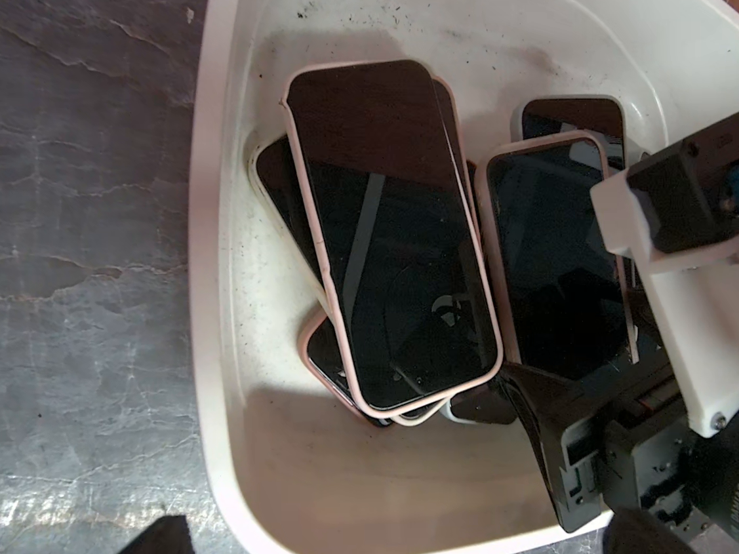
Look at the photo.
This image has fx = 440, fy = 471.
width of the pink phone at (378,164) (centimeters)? 7.7
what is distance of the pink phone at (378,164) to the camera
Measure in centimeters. 20.2
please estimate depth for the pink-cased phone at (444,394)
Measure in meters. 0.201
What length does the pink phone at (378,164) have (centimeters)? 14.9
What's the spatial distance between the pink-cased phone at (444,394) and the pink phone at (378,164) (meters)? 0.103
